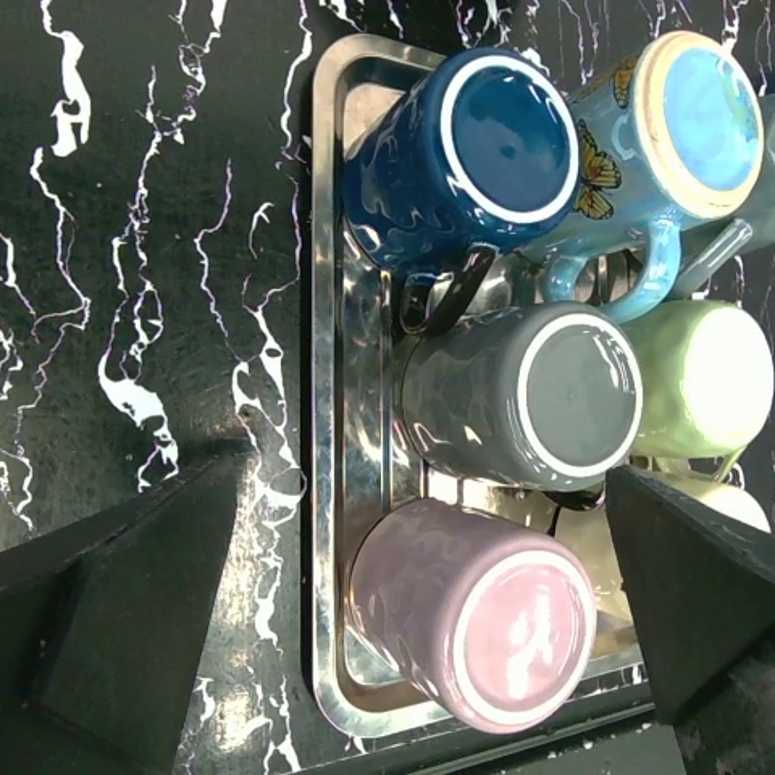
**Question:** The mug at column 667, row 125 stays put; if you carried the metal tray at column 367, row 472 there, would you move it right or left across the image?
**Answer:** right

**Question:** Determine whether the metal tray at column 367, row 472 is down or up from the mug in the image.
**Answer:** down

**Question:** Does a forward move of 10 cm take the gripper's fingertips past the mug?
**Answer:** no

